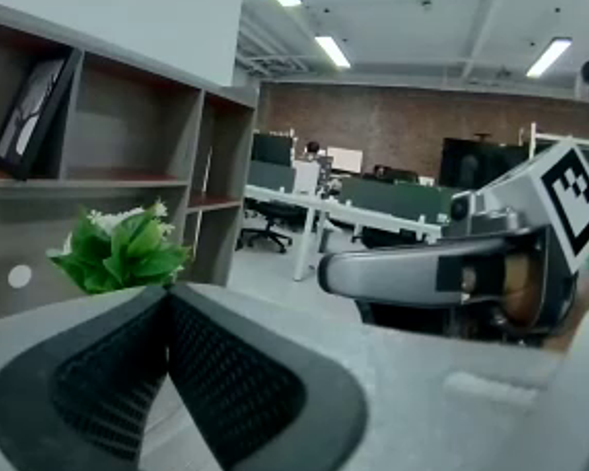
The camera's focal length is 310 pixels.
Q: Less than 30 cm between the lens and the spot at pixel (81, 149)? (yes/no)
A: No.
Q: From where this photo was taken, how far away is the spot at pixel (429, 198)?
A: I'd say 270 cm.
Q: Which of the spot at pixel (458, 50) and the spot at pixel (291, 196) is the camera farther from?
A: The spot at pixel (458, 50) is further.
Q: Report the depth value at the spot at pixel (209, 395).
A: Around 10 cm.
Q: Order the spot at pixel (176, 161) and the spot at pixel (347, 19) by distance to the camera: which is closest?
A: The spot at pixel (176, 161), it seems.
